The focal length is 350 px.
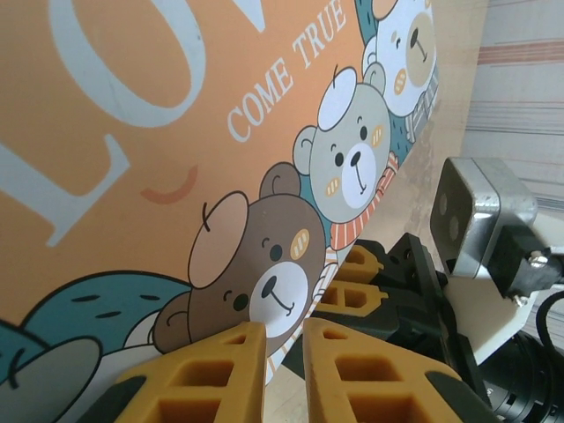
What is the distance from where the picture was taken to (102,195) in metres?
0.061

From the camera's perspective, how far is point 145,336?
2.91 inches

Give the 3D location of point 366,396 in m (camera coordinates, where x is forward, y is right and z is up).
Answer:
(0.058, 0.015, -0.031)

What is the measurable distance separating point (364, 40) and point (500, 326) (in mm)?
117

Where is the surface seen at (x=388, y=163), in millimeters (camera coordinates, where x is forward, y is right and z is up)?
(138, 44, 19)

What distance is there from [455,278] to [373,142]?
78mm

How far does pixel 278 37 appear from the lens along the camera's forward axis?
0.081 m

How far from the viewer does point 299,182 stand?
10.0 centimetres

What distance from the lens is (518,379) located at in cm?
15.4

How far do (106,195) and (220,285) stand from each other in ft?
0.121

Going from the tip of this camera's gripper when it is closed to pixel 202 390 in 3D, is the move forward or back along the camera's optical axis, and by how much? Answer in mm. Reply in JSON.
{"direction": "back", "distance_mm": 33}

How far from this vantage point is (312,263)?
113mm

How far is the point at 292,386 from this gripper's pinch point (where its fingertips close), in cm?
21.4

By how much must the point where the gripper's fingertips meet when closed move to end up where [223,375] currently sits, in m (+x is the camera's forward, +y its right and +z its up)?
(-0.021, -0.014, 0.000)

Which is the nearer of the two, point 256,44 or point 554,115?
point 256,44

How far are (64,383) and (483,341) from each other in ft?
0.475

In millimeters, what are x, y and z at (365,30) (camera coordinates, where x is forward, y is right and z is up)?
(106, 27, 56)

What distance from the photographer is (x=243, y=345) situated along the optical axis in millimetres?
76

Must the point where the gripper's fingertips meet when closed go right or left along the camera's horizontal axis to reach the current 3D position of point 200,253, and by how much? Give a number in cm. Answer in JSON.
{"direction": "left", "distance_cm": 2.0}

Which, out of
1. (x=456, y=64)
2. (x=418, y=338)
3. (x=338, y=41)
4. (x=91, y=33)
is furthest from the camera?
(x=456, y=64)

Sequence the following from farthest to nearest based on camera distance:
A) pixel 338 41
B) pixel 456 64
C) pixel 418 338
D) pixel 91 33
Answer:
1. pixel 456 64
2. pixel 418 338
3. pixel 338 41
4. pixel 91 33

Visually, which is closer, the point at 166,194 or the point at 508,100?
the point at 166,194

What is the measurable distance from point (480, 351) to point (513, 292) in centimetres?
3.8

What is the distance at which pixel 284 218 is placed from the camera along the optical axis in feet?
0.323

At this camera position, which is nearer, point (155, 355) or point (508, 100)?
point (155, 355)

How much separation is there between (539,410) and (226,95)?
0.615ft

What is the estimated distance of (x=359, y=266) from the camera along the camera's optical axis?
16.1cm
